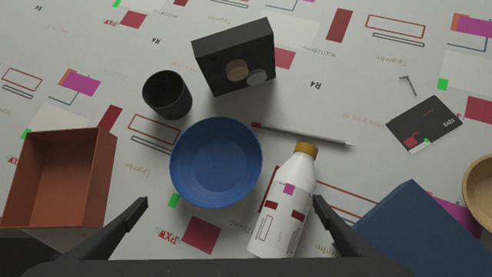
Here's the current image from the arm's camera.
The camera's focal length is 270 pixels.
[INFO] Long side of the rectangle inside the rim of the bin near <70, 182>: 5.3 inches
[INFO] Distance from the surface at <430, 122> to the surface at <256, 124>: 9.5 inches
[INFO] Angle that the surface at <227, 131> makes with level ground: 37 deg
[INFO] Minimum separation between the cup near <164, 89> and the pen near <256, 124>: 4.0 inches
